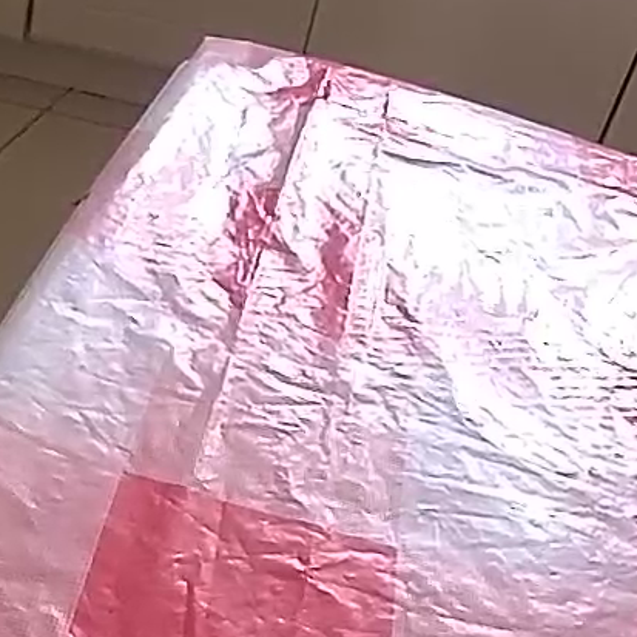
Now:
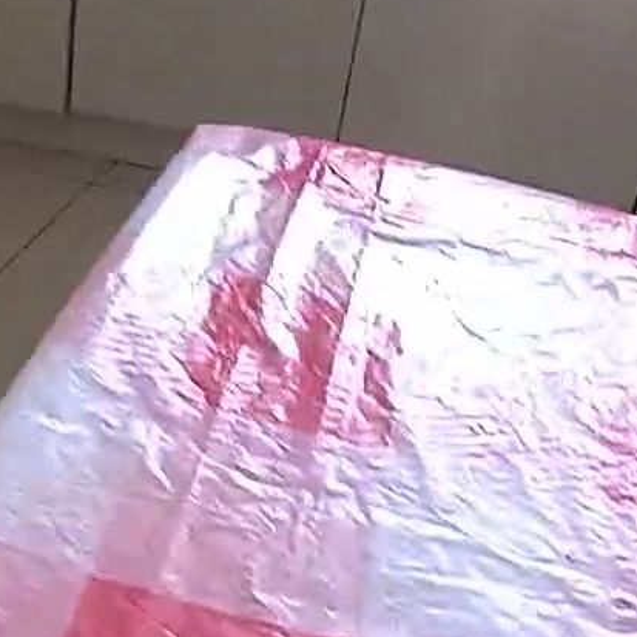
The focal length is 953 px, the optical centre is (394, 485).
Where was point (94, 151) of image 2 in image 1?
[49, 79]
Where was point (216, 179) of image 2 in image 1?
[227, 90]
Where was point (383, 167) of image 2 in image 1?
[388, 89]
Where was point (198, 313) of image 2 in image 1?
[217, 217]
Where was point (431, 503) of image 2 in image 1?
[458, 413]
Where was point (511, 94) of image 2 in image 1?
[476, 40]
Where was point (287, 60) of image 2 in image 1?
out of view
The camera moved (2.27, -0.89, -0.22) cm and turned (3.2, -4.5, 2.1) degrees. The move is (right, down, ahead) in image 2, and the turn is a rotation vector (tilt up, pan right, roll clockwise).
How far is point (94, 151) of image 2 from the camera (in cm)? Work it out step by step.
Same point in image 1: (49, 79)
Lens distortion: too large to triangulate
Estimated depth ~ 117.6 cm
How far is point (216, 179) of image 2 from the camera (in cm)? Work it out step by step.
Same point in image 1: (227, 90)
Lens distortion: too large to triangulate
Estimated depth ~ 29.5 cm
